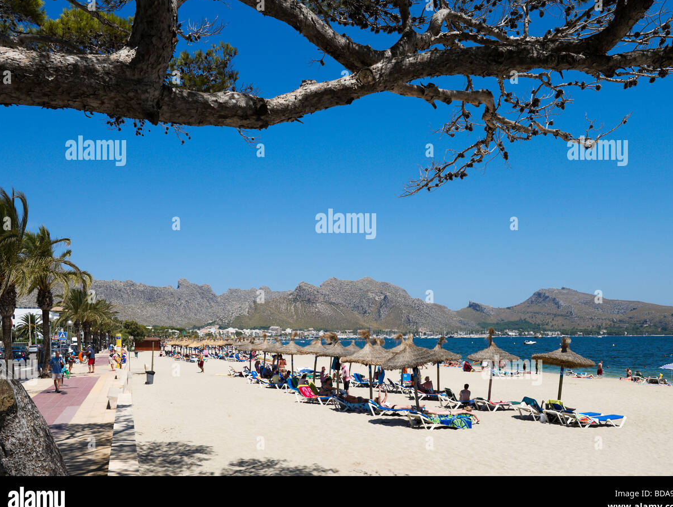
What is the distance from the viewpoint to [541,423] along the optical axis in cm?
1278

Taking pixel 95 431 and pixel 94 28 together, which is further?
pixel 95 431

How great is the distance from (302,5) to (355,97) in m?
1.05

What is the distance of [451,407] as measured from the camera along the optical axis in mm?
15278

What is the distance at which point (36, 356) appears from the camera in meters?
28.5

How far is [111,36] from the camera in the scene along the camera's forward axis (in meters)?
6.18

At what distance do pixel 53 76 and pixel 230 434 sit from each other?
9165 millimetres

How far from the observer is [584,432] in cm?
1173

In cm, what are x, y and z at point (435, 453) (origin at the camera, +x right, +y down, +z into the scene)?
(187, 378, 918)

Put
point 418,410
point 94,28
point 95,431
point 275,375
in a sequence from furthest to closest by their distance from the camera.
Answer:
point 275,375 → point 418,410 → point 95,431 → point 94,28

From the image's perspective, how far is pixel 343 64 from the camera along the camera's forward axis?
155 inches

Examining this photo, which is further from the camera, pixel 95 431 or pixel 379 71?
pixel 95 431

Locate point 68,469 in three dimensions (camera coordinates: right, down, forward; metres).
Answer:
(-3.61, 2.92, 6.67)

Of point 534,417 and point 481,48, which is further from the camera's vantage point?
point 534,417

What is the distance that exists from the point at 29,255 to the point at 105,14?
14908 mm

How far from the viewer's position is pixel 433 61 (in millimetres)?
3458

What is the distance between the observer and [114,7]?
5900 millimetres

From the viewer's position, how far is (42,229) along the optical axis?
20123mm

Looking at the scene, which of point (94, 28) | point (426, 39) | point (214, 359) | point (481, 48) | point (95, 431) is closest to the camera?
point (481, 48)

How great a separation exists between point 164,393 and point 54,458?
15.9 metres

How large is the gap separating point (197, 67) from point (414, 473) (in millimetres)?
6647

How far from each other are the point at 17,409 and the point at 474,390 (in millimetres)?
22253
